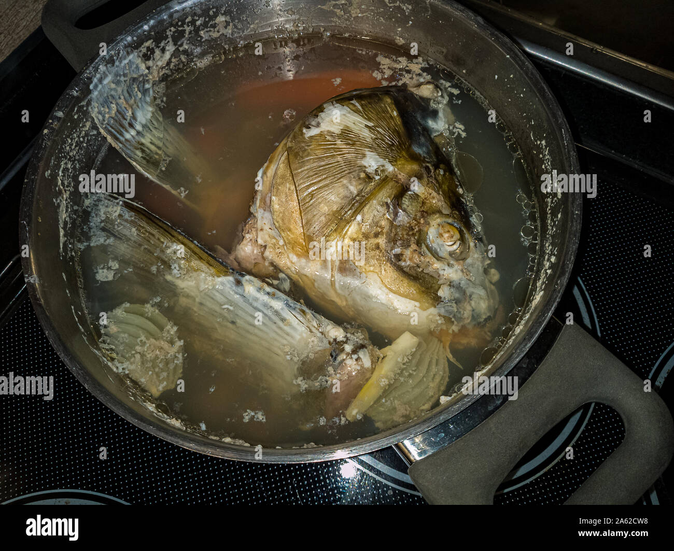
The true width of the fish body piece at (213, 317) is 0.069 m.
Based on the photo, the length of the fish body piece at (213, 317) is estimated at 0.140 m.
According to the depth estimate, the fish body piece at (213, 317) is 0.317 m from the camera.
